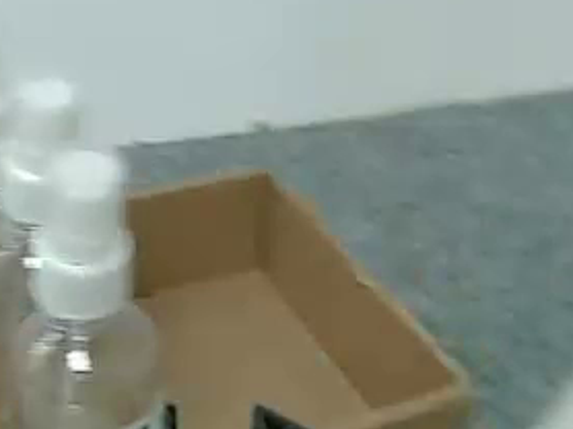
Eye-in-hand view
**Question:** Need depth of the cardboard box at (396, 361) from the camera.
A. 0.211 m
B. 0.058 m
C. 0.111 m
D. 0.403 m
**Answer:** D

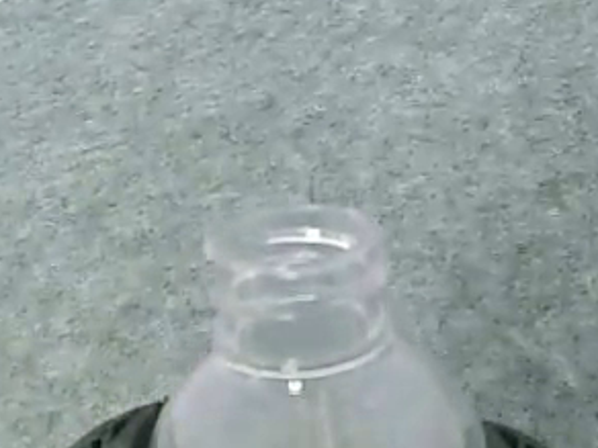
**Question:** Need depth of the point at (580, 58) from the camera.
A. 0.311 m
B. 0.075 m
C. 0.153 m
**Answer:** A

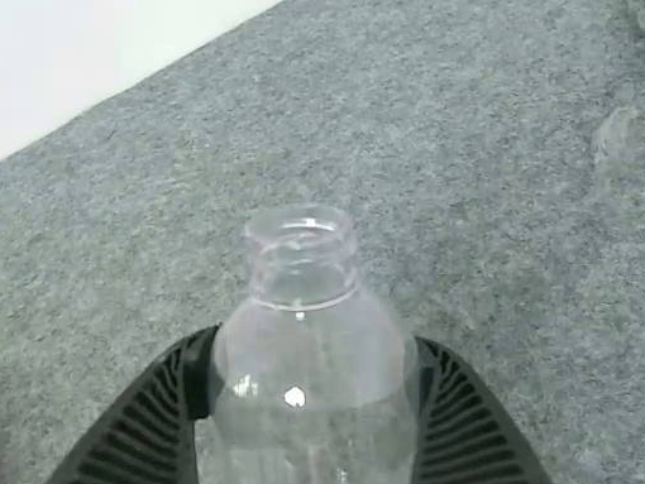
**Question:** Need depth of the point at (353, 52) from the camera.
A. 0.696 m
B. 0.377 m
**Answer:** B

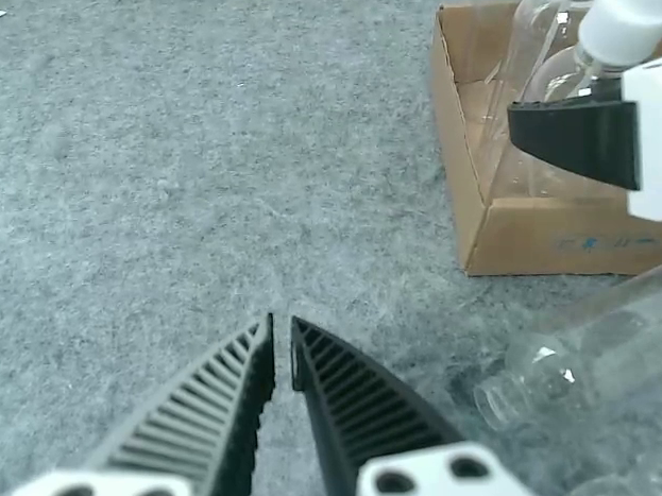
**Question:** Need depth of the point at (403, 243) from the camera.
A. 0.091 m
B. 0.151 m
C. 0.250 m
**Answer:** C

